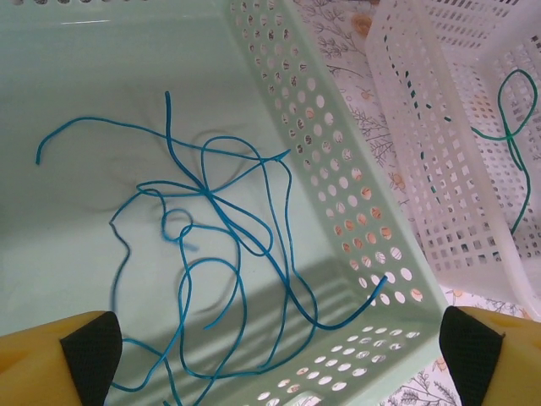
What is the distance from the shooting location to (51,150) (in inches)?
8.88

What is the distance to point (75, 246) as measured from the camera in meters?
0.212

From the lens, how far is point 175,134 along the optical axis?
0.855 feet

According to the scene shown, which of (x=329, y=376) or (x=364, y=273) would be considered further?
(x=364, y=273)

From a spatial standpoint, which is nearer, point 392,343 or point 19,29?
point 392,343

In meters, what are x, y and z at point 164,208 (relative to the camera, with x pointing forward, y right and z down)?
(0.239, -0.079, 0.004)

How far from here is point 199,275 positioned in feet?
0.764

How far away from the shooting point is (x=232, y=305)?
234mm

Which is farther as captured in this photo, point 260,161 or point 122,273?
point 260,161

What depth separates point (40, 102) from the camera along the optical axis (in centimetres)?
23.3

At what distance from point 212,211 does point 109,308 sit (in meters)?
0.095

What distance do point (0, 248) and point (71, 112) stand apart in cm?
10.3

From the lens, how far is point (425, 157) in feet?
0.911

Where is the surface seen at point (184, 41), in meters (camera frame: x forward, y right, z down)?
(0.291, -0.079, -0.144)

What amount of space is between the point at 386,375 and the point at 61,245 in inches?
8.24

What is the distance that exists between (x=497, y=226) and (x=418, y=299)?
0.067 m

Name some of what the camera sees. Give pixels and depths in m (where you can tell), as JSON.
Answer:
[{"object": "green cable", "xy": [507, 140]}, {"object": "pale mint basket", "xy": [338, 170], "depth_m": 0.238}, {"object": "white basket", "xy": [439, 186], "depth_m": 0.266}]

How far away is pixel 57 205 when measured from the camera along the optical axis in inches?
8.50
